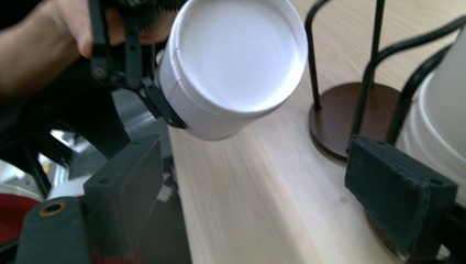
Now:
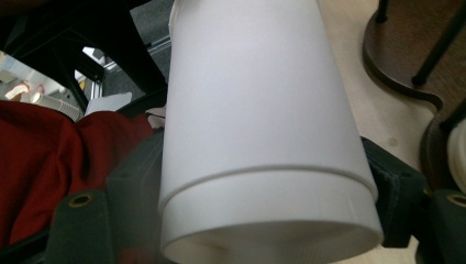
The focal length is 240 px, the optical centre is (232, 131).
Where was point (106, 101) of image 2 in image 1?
[73, 185]
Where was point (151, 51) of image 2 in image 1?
[123, 131]
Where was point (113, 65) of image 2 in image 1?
[83, 147]
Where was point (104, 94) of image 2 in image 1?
[71, 177]
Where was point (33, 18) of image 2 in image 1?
[24, 114]
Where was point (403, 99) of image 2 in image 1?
[345, 165]
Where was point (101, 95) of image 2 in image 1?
[67, 178]
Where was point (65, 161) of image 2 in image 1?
hidden
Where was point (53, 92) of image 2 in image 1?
[10, 180]
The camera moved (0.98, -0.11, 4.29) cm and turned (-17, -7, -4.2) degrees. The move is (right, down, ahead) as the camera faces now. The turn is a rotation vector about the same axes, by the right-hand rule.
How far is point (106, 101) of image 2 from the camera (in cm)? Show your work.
Same point in image 1: (73, 185)
Lens distortion: small
Corrected for the turn = (73, 185) rotated by (17, 7, 4.2) degrees = (113, 102)
Shift in x = 113 - 106 = 7 px, too small to triangulate
Depth by eye ≈ 108.2 cm
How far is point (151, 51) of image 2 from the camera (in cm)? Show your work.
Same point in image 1: (123, 131)
Lens distortion: small
Corrected for the turn = (123, 131) rotated by (17, 7, 4.2) degrees = (155, 52)
Shift in x = 155 - 151 = 4 px, too small to triangulate
Depth by eye ≈ 130.8 cm
